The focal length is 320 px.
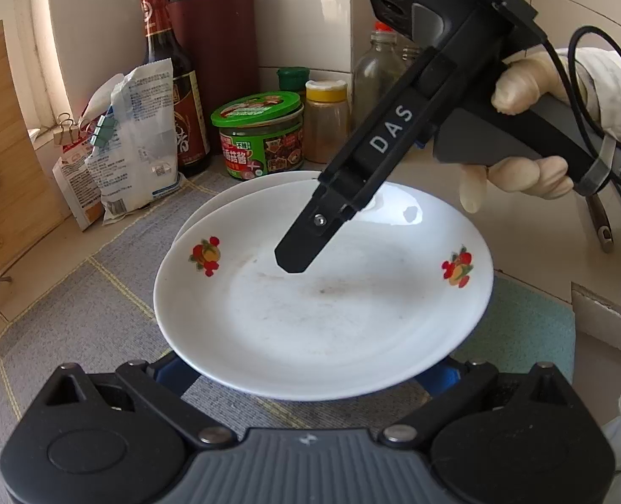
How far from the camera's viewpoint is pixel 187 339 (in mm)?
121

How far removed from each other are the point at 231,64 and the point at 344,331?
36.4 cm

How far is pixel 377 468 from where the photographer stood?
1.87 inches

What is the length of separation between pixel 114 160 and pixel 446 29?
31.9 cm

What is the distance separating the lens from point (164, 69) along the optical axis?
26.6 cm

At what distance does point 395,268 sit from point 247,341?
92mm

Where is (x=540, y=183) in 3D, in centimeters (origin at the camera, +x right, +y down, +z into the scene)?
(13.0, -4.0, 14.0)

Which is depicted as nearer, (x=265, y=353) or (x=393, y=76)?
(x=265, y=353)

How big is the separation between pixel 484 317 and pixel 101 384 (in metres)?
0.230

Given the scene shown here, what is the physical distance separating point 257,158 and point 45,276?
0.269 meters

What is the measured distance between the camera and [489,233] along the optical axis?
275 mm

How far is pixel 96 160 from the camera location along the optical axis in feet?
0.873

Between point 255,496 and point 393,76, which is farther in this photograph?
point 393,76

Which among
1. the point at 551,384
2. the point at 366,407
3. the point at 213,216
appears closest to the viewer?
the point at 551,384

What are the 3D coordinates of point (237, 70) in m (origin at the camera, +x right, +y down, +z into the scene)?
(-0.096, -0.241, 0.358)

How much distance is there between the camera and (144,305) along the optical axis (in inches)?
8.64

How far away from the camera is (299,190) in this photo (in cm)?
21.1

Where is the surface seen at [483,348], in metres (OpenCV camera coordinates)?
(0.118, 0.064, 0.183)

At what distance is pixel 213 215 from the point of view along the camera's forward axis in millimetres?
195

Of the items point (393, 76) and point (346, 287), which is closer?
point (346, 287)

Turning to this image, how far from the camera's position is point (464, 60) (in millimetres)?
103

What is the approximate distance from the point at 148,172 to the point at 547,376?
1.182 feet

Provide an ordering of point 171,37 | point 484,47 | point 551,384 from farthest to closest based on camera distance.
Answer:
point 171,37
point 484,47
point 551,384
